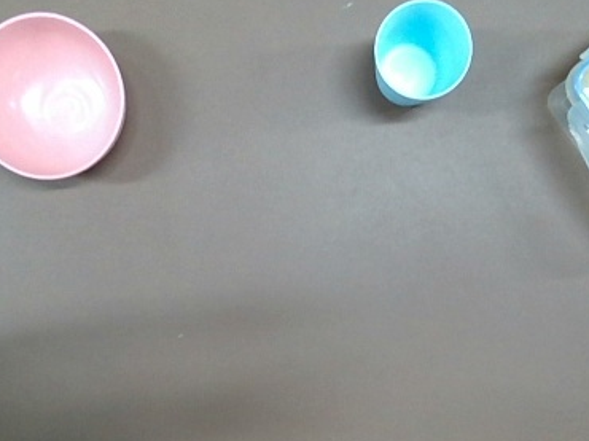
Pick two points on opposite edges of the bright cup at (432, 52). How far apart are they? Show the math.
Physical span ≈ 8.1 cm
Edges: (374, 52), (471, 52)
Apparent span = 471 - 374 = 97 px
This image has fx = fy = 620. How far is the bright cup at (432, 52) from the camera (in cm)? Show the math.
Depth = focal length · physical span / apparent span = 620 · 8.1 / 97 = 51.8 cm
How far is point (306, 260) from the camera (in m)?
0.575
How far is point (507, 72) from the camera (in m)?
0.551
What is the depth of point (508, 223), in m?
0.569
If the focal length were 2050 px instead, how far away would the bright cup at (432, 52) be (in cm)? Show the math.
Depth = focal length · physical span / apparent span = 2050 · 8.1 / 97 = 171.2 cm
